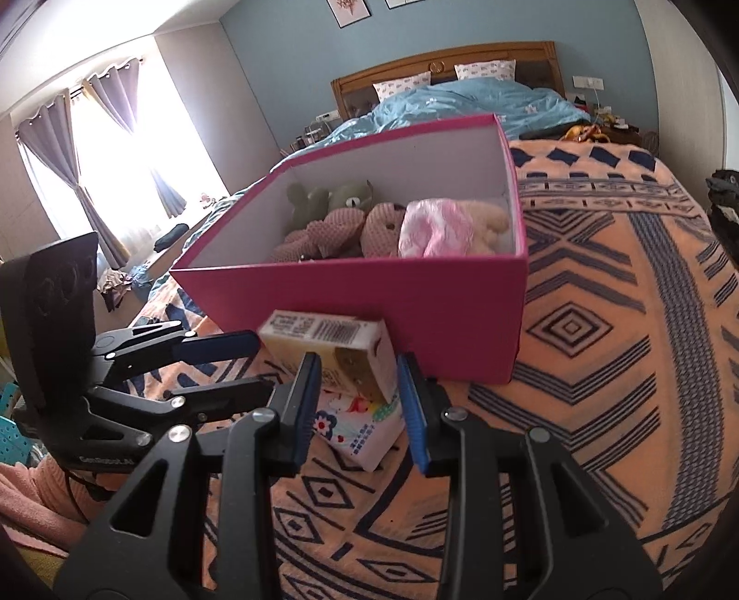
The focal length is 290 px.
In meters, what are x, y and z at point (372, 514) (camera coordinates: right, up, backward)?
(0.008, -0.131, -0.130)

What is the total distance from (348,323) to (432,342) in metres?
0.047

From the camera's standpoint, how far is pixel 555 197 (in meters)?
0.263

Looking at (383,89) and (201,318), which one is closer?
(201,318)

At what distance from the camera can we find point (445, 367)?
16.5cm

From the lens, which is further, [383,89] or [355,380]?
[383,89]

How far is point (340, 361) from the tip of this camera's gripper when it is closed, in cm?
1.5

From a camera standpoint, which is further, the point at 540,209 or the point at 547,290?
the point at 540,209

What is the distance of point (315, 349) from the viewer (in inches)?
5.60

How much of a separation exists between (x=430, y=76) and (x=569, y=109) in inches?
39.90

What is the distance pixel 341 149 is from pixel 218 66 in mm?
2794

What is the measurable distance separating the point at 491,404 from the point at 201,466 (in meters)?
0.159

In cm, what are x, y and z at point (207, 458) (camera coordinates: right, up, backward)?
(-4.2, -4.7, -6.2)

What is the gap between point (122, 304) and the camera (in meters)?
1.463

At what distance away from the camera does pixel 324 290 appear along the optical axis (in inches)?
5.84

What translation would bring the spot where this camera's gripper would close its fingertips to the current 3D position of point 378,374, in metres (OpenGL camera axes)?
(0.009, -0.005, -0.010)

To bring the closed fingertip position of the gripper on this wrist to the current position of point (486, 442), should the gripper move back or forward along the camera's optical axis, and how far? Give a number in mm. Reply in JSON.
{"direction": "back", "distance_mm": 65}

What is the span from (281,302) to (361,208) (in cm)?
17.3

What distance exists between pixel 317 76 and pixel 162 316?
238.0 cm

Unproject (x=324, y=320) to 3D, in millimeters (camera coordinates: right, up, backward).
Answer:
(-19, -15, -151)

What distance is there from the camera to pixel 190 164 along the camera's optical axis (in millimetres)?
2021

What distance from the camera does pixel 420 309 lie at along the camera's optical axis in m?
0.132

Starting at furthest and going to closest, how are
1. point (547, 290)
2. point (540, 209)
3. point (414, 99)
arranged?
1. point (414, 99)
2. point (540, 209)
3. point (547, 290)

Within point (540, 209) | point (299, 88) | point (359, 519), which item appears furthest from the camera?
point (299, 88)

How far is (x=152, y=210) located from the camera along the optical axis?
1.860m

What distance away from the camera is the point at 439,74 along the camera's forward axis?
1473 mm

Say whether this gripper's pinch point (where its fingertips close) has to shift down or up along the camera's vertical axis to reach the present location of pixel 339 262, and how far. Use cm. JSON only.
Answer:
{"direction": "up", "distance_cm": 5.0}
